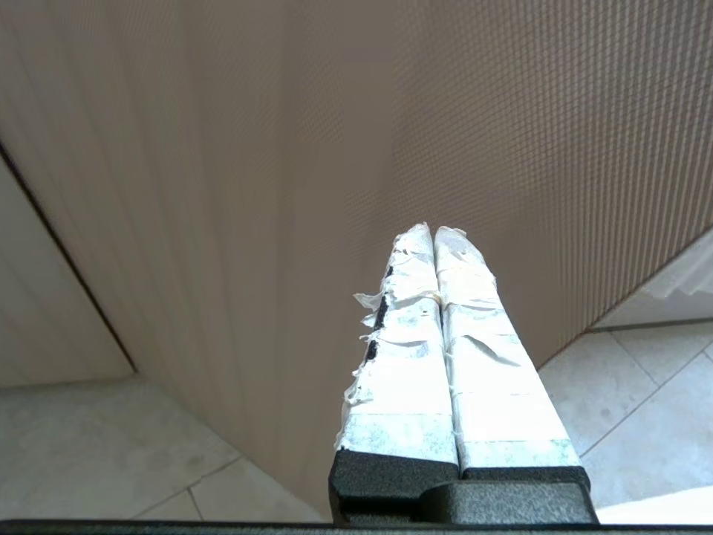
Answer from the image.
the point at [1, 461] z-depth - 77.7 cm.
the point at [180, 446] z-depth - 82.4 cm.
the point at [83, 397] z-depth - 84.5 cm.
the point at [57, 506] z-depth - 75.5 cm.
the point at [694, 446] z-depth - 94.6 cm.
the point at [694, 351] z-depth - 107.7 cm.
